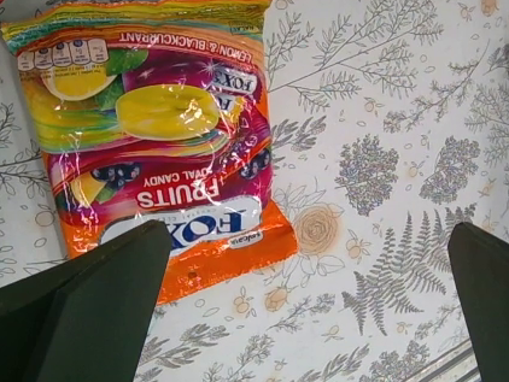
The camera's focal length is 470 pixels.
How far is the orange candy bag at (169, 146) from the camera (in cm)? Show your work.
Actual span ≈ 12.2 cm
Edge pixels: (44, 160), (271, 136)
Span in the image = √((271 - 44)² + (160 - 136)²) = 228 px
Depth = focal length · actual span / span in the image = 470 · 12.2 / 228 = 25.1 cm
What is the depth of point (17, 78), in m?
0.236
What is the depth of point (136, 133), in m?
0.247
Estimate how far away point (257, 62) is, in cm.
26.9
